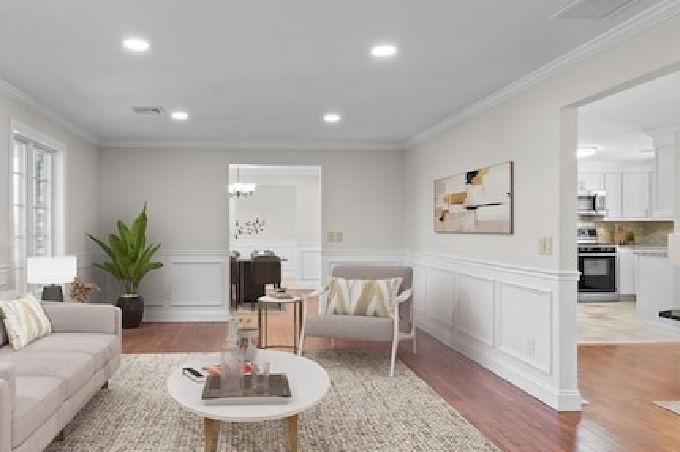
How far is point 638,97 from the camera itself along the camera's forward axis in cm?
551

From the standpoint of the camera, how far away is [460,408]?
3.95m

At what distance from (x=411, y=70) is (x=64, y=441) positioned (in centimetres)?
334

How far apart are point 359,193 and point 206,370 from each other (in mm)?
4780

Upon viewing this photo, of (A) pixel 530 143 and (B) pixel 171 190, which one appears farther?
(B) pixel 171 190

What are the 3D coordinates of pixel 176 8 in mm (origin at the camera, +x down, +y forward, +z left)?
(-1126, 3040, 856)

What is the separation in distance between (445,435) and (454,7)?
235 centimetres

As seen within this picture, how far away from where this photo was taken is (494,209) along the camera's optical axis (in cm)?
512

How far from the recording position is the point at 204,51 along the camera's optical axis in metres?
3.75

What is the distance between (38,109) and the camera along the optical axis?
203 inches

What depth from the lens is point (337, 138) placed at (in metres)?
7.27

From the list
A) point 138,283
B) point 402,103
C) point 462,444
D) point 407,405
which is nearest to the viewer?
point 462,444

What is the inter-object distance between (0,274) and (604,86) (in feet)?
14.7

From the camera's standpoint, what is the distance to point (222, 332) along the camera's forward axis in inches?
260

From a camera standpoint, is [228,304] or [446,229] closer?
[446,229]

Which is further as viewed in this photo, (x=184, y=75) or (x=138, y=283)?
(x=138, y=283)

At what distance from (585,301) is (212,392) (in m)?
8.55

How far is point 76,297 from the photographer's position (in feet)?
16.8

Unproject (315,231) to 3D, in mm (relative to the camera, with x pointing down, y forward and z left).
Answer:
(132, 12516, 548)

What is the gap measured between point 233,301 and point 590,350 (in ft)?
18.9

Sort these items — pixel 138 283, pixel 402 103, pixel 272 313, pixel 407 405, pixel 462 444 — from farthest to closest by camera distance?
pixel 272 313, pixel 138 283, pixel 402 103, pixel 407 405, pixel 462 444

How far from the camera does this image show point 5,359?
10.3 ft

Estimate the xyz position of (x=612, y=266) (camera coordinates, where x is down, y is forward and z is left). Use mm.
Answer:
(687, 9956, -4456)
